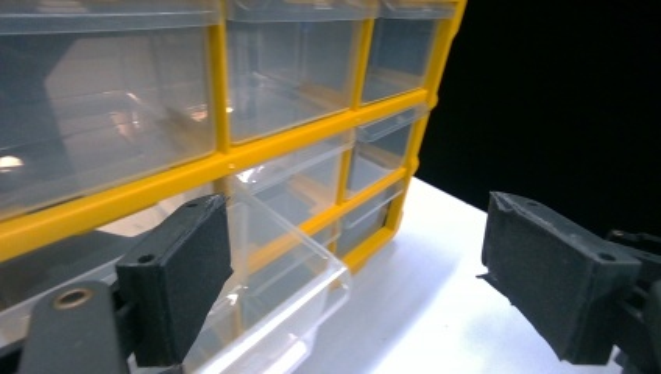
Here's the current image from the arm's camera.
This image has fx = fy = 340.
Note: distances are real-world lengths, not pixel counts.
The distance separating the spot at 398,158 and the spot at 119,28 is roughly 30.7 cm.
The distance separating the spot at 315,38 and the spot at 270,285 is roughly 15.9 cm.
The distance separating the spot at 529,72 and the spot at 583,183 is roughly 33.0 cm.
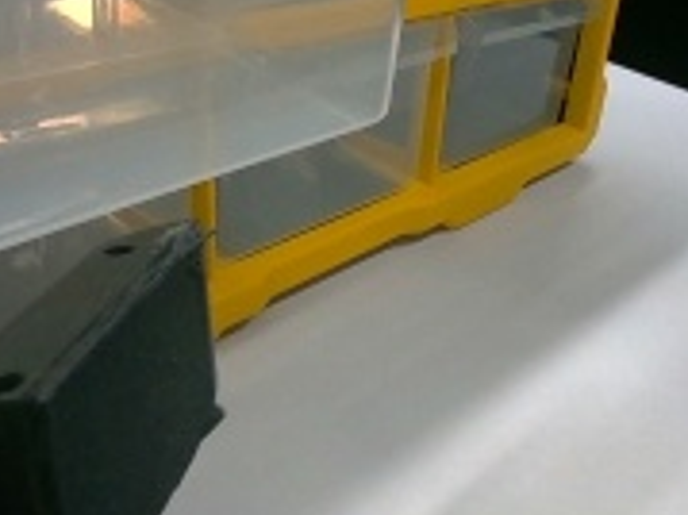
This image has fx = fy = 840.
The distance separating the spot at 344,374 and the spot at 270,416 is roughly 3.3 cm.
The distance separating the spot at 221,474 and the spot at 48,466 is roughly 21.0 cm.
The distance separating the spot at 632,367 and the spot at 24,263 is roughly 22.0 cm.
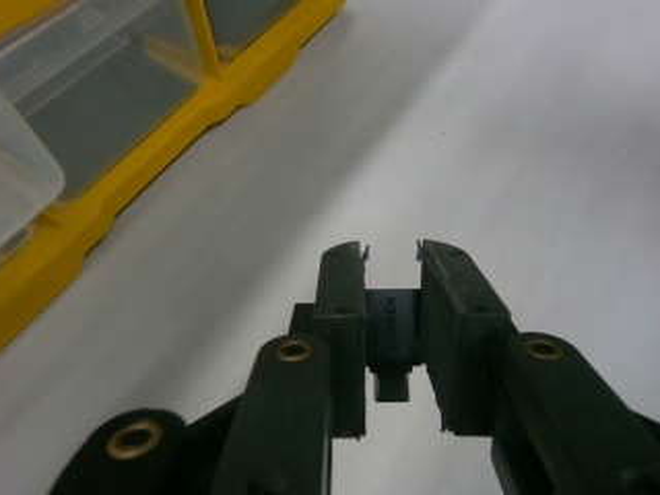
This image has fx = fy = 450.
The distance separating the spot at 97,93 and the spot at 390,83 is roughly 18.0 cm.
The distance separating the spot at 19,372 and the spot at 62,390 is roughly 2.3 cm.
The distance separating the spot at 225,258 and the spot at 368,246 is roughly 7.6 cm.
